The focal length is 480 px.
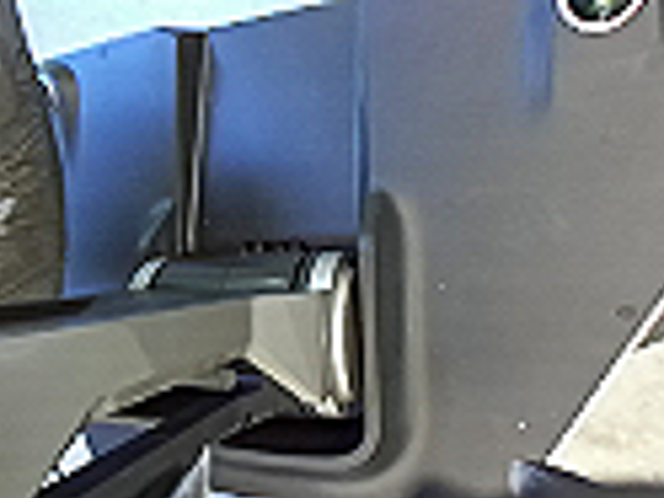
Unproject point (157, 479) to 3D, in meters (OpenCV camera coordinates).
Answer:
(-0.075, 0.100, 0.203)

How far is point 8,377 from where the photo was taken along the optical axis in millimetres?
148

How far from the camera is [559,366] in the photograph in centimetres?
36.4

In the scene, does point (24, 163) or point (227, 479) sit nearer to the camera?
point (24, 163)

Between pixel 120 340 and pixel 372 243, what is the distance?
224 millimetres

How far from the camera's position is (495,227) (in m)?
0.38

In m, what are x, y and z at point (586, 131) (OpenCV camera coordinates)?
(0.182, -0.085, 0.365)

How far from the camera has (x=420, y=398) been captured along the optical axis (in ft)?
1.24

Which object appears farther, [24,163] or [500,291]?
[500,291]

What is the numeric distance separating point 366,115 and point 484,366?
22.2 cm

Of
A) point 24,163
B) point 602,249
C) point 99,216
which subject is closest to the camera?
point 24,163

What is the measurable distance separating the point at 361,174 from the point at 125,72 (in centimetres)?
28.1

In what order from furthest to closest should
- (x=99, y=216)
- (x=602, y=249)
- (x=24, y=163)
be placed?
(x=99, y=216)
(x=602, y=249)
(x=24, y=163)

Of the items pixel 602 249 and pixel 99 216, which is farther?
pixel 99 216

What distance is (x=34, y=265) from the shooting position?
0.27 m

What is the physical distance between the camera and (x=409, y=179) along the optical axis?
1.286 feet

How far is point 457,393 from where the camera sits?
0.37 m

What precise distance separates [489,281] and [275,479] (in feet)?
0.77

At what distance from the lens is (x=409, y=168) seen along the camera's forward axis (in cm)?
39.2

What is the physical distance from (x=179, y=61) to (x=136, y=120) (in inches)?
2.94

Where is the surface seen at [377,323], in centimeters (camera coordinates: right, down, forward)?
(3.4, 5.7, 36.8)

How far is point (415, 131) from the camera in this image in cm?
39.2

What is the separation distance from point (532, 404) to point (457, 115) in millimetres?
224
